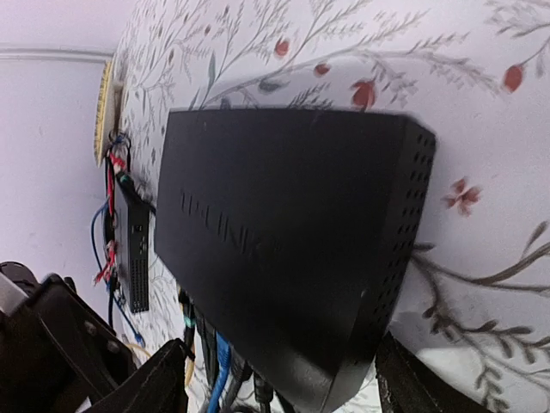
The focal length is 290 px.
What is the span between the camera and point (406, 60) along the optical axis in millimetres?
82

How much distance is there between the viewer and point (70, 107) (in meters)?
0.569

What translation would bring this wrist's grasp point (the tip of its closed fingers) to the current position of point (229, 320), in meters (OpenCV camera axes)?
(-0.022, -0.002, 0.027)

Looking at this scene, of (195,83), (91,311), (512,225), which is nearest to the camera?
(512,225)

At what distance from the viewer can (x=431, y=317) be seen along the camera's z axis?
0.263ft

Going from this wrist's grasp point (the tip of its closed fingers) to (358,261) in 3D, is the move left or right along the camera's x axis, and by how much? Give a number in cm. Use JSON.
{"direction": "right", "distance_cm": 2.0}

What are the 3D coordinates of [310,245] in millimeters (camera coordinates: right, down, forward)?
(10, 12, 85)

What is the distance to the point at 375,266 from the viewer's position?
0.234ft

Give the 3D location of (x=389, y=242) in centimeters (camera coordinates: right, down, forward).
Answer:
(3.0, 1.0, 7.2)

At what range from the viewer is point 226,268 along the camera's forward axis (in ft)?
0.395

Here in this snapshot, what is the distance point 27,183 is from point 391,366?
76.3 centimetres

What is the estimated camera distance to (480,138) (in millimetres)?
67

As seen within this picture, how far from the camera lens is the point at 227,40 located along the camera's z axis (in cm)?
16.6

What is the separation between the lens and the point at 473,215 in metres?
0.070

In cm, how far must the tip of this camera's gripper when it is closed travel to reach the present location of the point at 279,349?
0.3

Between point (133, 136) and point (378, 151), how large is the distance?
38.5cm

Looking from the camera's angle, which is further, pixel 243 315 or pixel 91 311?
pixel 91 311

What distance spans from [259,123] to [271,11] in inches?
3.14

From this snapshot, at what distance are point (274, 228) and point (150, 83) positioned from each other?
29.4 centimetres

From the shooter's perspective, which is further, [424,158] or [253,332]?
[253,332]

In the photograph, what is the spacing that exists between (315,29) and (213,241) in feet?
0.340

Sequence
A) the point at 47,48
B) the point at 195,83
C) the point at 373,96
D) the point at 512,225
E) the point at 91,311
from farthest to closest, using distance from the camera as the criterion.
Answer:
the point at 47,48
the point at 195,83
the point at 91,311
the point at 373,96
the point at 512,225

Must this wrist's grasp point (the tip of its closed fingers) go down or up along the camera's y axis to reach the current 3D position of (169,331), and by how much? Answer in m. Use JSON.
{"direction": "down", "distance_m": 0.089}

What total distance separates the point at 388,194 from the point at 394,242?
1.5 centimetres

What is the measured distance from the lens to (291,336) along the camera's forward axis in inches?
3.63

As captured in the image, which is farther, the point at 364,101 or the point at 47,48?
the point at 47,48

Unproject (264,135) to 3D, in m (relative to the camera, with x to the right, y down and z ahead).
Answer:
(-0.004, -0.024, 0.100)
